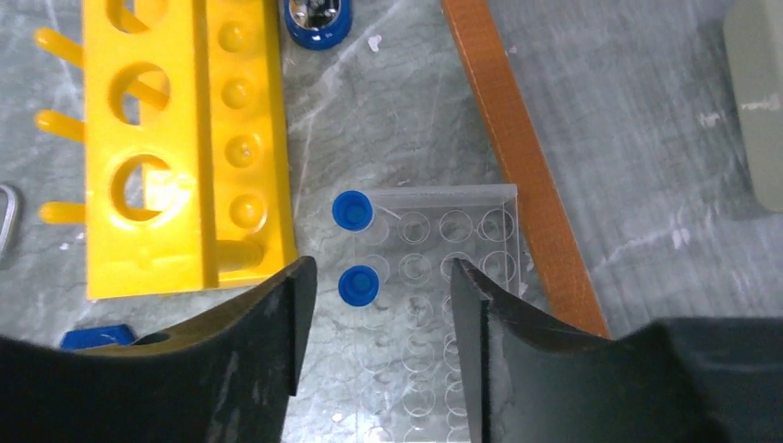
(1) Determine the physical width of the tiny blue cap @ [357, 286].
Solution: 13 millimetres
(2) In this picture, how far from the camera is the tiny blue cap @ [357, 286]?
Solution: 128 millimetres
